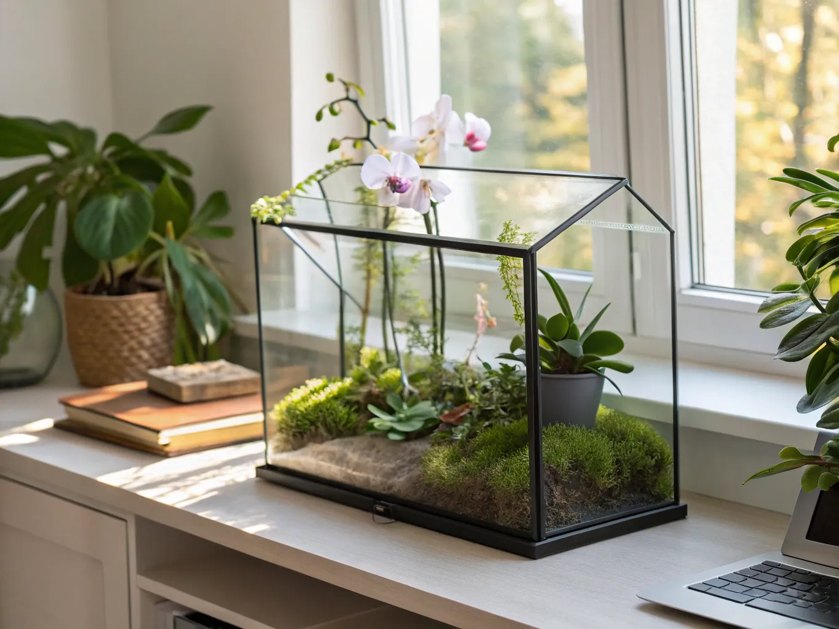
How far back from the lens is the terrarium base tray near column 471, row 528?
A) 30 cm
B) 95 cm
C) 54 cm
D) 169 cm

D

What's the 3D distance the woven wicker basket planter near column 118, row 335 to the sand colored rock near column 361, row 462?
A) 42 cm
B) 75 cm

B

camera to the glass terrarium near column 476, row 355 distance pls
A) 307 cm
B) 182 cm

B

Using depth, how far is the green leafy plant inside terrarium near column 572, row 341 from the terrarium base tray near column 471, row 528?
A) 23 cm
B) 11 cm

A

Along the viewing direction, how far away is the woven wicker basket planter near column 118, row 335?
A) 1488 cm
B) 246 cm
C) 448 cm
D) 817 cm

B

Need the farther of the orange book near column 165, row 418 and the green leafy plant inside terrarium near column 572, row 341 from the camera.
A) the green leafy plant inside terrarium
B) the orange book

B

Along the viewing direction, how far away is the sand colored rock near column 361, row 462?
A) 185 cm
B) 364 cm
C) 94 cm

A

